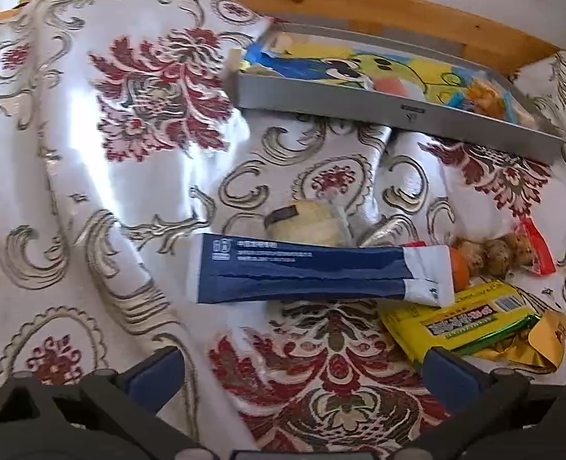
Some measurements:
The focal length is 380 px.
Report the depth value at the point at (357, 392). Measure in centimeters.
19.0 cm
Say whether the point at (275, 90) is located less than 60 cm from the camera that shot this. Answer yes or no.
Yes
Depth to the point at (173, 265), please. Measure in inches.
9.3 in
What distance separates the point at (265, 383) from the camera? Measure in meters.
0.189 m
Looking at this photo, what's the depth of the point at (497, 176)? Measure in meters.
0.307 m
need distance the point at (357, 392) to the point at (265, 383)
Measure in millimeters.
51 mm
